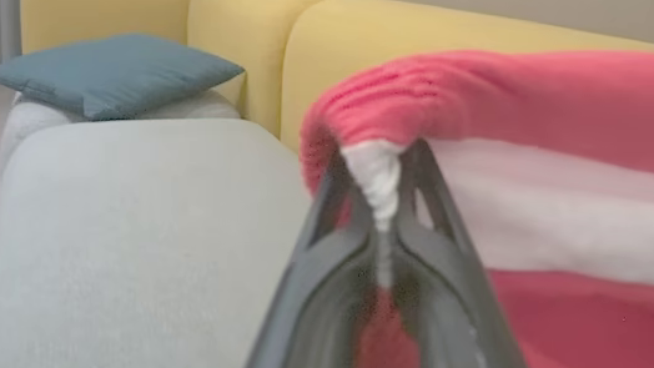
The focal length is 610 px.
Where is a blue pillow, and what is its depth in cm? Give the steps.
Position in the image: (114, 76)
Opposite edges: (23, 93), (226, 60)
Apparent size = √((226 - 23)² + (93 - 60)²) = 206 px
True size ≈ 50.8 cm
Distance from the camera = focal length × true size / apparent size = 610 × 50.8 / 206 = 150.4 cm
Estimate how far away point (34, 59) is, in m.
1.570
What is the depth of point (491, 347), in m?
0.064
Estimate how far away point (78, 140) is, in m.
1.232
